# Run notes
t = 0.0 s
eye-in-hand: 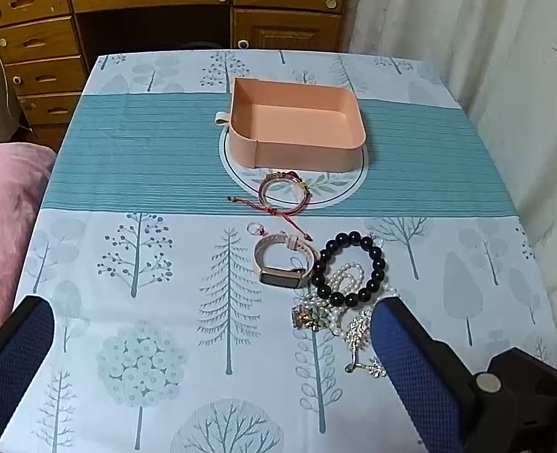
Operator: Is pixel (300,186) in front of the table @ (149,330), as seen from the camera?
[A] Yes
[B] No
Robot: B
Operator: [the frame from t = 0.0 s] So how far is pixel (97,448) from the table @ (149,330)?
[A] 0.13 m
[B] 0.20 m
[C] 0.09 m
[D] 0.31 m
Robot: A
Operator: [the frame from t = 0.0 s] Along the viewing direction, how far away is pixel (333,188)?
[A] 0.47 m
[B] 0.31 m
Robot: A
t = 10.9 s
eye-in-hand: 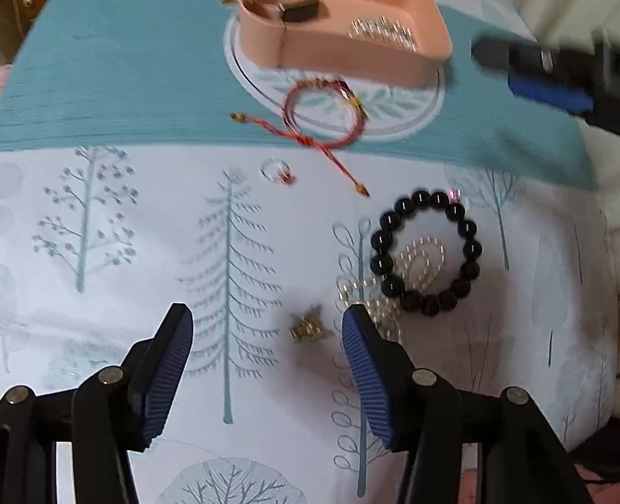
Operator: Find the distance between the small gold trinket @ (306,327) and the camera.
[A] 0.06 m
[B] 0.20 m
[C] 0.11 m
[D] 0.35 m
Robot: B
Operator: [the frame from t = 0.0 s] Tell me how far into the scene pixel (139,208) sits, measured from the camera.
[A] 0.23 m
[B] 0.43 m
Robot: B
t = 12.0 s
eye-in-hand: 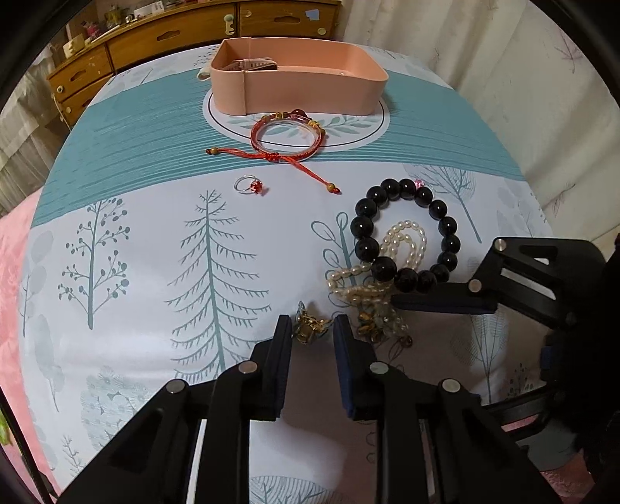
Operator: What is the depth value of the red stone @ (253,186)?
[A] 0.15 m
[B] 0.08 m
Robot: A
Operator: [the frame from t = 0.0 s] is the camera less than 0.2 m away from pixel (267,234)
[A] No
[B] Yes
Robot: A
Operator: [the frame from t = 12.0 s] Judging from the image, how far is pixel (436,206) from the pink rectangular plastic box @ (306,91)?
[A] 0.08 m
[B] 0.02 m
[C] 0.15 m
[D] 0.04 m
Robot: C
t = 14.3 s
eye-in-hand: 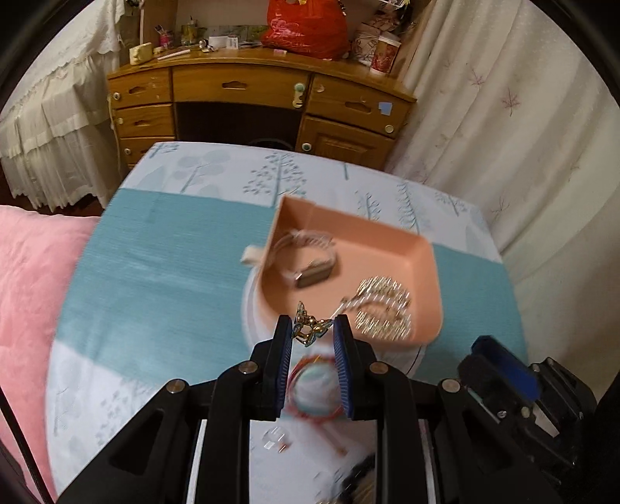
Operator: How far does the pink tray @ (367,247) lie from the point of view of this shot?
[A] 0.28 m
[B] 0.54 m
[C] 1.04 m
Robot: A
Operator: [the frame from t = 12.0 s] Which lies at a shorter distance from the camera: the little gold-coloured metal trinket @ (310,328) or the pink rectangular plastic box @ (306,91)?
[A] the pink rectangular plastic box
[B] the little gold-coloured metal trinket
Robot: B
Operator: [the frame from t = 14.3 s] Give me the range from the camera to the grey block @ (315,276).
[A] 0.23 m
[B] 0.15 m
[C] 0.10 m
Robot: A
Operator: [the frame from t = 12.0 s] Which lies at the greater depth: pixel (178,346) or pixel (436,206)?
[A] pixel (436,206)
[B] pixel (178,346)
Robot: A
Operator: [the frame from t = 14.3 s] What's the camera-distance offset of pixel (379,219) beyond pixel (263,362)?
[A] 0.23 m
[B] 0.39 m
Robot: A
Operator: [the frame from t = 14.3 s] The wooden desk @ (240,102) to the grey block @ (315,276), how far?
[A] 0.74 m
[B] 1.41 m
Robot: A
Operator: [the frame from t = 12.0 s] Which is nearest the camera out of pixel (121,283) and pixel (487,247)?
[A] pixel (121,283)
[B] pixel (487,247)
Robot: A
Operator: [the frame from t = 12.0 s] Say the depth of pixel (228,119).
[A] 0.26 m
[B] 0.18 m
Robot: B
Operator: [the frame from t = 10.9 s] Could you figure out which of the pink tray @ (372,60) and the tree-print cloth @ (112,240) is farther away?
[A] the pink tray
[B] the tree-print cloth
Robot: A
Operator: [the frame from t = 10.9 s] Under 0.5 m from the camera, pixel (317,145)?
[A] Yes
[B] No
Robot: A
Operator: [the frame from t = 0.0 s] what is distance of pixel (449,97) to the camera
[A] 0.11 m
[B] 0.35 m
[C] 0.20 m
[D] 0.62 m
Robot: D
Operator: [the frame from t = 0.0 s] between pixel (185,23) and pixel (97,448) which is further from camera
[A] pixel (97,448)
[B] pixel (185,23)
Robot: B
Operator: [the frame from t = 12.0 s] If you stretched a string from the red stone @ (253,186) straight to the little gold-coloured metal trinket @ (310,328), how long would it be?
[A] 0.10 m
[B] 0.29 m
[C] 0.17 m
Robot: A
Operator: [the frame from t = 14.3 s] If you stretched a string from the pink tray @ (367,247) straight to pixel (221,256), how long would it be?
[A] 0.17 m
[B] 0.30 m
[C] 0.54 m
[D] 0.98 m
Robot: A
